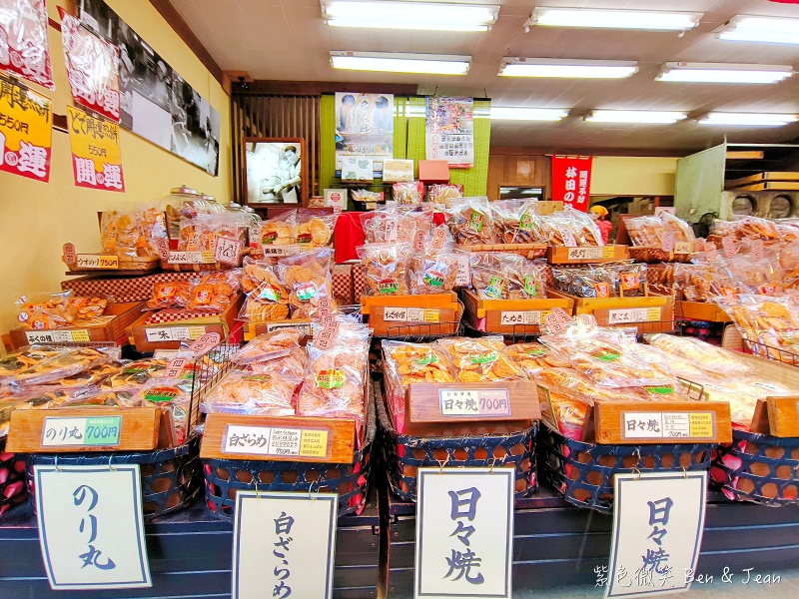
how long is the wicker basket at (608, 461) About 15.5 inches.
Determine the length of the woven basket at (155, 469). About 15.3 inches.
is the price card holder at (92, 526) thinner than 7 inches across No.
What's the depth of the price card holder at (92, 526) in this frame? About 41.8 inches.
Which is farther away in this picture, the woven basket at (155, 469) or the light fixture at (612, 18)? The light fixture.
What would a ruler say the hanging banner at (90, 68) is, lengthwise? About 20.9 inches.
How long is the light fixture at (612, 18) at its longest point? About 53.1 inches.
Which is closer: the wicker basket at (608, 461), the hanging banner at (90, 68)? The wicker basket.
